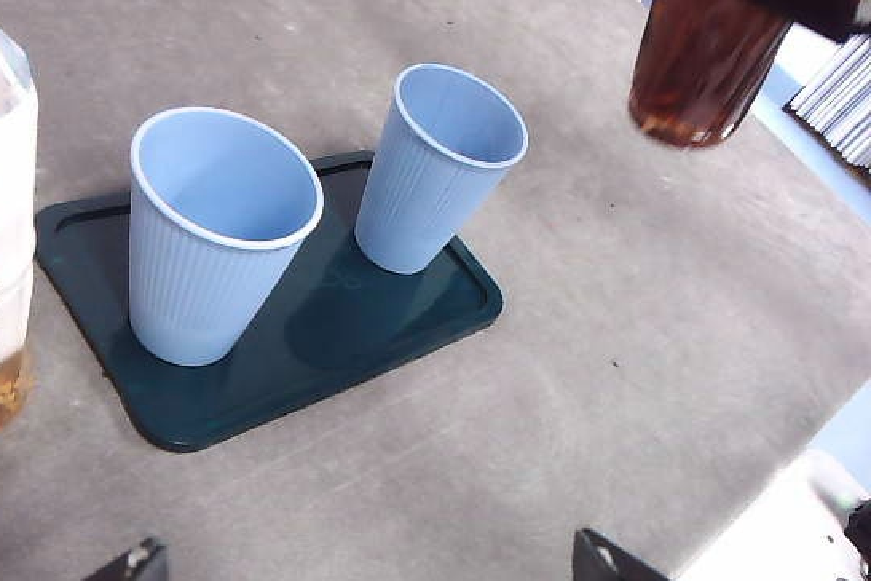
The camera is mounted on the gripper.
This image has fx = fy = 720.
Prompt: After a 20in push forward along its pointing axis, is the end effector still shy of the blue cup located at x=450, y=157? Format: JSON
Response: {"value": false}

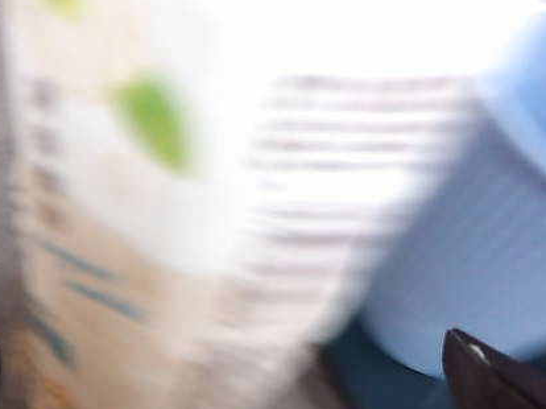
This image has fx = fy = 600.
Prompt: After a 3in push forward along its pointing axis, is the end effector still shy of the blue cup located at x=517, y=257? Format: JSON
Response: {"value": false}

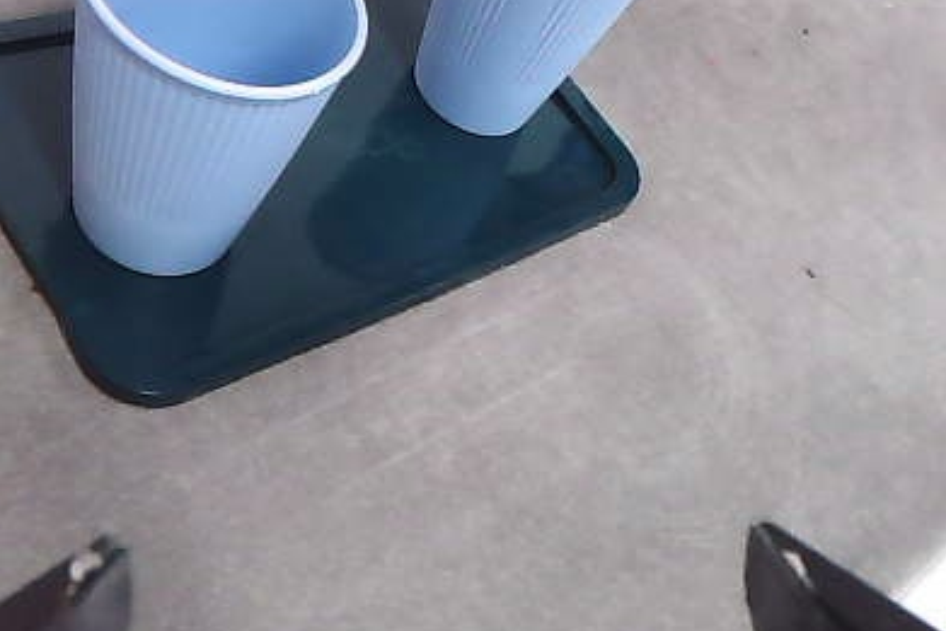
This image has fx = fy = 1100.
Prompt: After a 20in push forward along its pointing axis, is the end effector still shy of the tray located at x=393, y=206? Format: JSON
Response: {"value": false}

